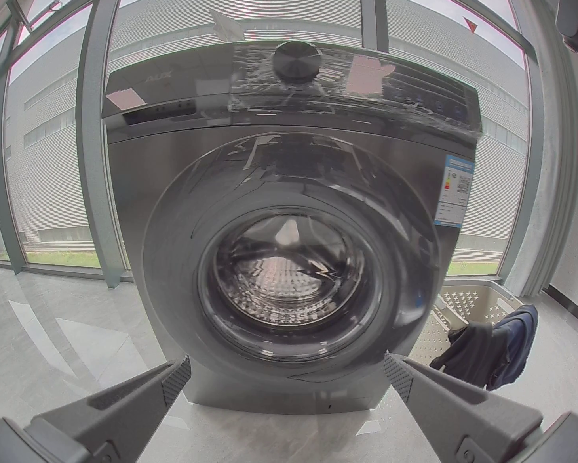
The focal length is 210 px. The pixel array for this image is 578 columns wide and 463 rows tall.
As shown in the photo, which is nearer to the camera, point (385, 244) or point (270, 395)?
point (385, 244)

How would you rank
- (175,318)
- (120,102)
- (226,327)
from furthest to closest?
1. (226,327)
2. (175,318)
3. (120,102)

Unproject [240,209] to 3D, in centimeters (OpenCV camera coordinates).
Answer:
(-6.4, -3.0, 26.8)

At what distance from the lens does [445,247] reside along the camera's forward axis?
0.304 metres

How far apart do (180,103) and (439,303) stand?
0.756m

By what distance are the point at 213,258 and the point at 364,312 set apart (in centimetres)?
27.8

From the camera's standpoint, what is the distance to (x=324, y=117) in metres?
0.242

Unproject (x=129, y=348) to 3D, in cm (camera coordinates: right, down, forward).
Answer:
(-67.1, 47.3, 63.3)

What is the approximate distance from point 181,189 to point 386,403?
32.02 inches

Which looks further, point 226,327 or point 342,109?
point 226,327

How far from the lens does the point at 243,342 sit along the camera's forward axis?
1.201 ft

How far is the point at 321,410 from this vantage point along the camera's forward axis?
457 mm

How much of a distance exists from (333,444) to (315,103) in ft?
2.507

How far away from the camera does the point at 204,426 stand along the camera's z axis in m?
0.410

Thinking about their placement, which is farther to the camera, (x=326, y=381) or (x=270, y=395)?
(x=270, y=395)

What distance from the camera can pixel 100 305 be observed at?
84.9 cm

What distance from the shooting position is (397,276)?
0.944 ft

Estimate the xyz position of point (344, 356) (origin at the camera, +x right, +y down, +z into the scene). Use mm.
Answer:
(107, 234, 341)

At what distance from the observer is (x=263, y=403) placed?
44.4cm

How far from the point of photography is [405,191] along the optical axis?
23.5cm

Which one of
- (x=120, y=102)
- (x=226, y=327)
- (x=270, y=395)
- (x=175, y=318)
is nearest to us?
(x=120, y=102)

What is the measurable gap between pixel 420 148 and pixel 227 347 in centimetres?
46.4

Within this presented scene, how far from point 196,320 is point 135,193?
9.32 inches
